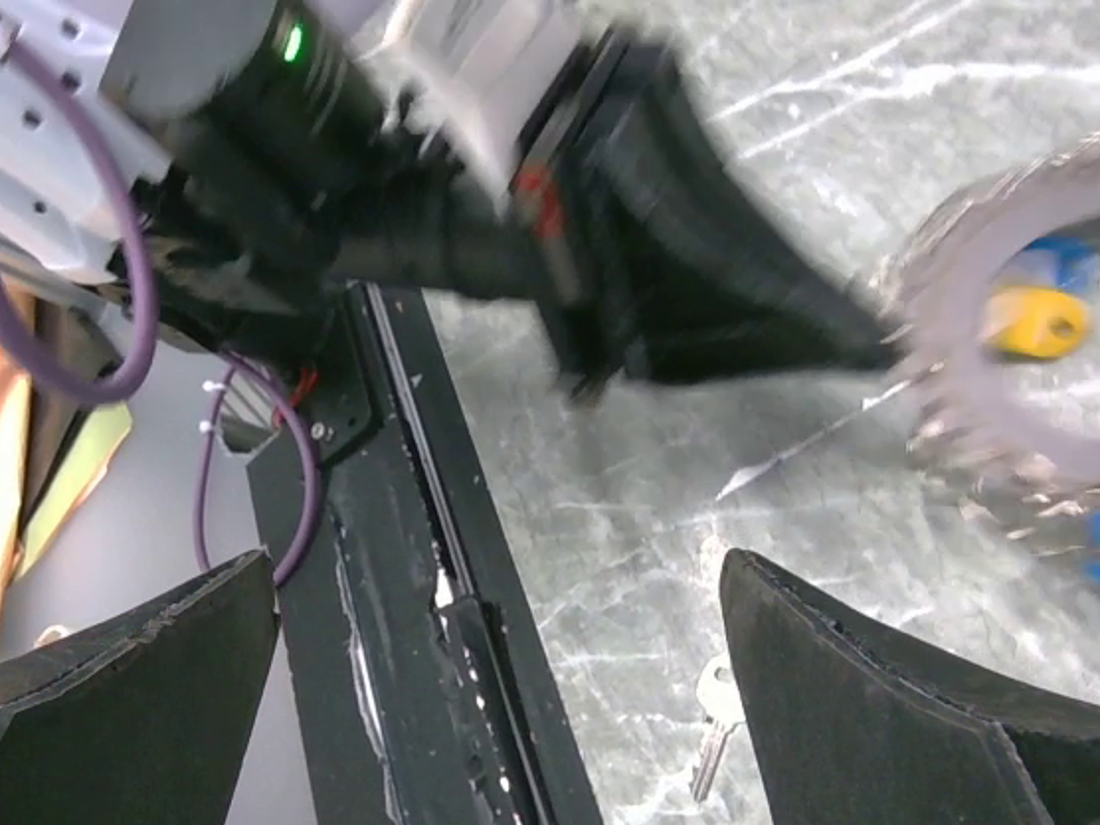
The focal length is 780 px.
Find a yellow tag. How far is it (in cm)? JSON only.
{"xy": [1037, 321], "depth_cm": 25.7}
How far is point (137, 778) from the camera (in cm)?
9.7
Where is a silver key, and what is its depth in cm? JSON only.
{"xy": [717, 687], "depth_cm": 29.9}
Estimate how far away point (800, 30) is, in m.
0.37
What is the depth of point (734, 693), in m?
0.29
